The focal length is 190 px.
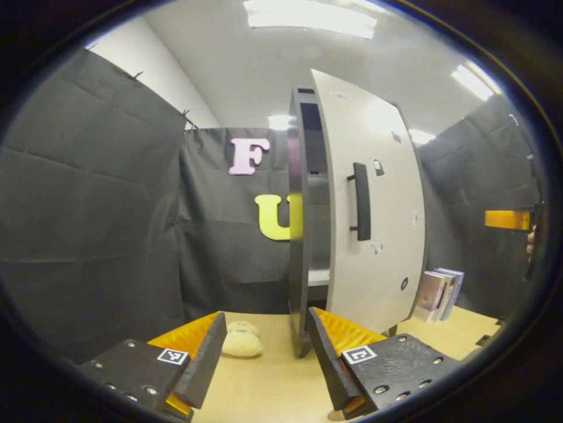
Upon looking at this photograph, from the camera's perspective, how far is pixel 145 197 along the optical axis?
775mm

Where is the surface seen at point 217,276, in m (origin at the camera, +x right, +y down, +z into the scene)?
(-0.366, 0.431, 0.984)

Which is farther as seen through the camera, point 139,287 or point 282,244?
point 282,244

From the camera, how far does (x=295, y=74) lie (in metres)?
1.82

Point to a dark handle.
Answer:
[362, 201]

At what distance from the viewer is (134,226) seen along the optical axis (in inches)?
26.88

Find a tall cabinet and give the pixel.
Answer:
(298, 235)

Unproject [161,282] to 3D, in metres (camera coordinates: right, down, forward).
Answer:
(-0.631, 0.434, 0.785)

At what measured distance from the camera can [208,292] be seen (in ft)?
3.16

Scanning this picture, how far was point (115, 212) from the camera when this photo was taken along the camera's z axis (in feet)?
1.89

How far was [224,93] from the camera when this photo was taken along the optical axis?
2.14 meters

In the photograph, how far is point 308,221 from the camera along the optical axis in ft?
1.50

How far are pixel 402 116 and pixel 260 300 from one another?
4.025 feet

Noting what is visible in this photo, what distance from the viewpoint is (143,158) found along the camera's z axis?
2.487 ft

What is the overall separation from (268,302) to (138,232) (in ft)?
2.77

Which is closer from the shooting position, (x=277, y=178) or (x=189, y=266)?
(x=189, y=266)

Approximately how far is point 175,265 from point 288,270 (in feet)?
2.20

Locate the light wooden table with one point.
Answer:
(267,382)

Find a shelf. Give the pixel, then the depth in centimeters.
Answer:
(318, 276), 45.0 centimeters

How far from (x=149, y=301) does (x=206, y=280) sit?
38.1 centimetres

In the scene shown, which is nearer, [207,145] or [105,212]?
[105,212]
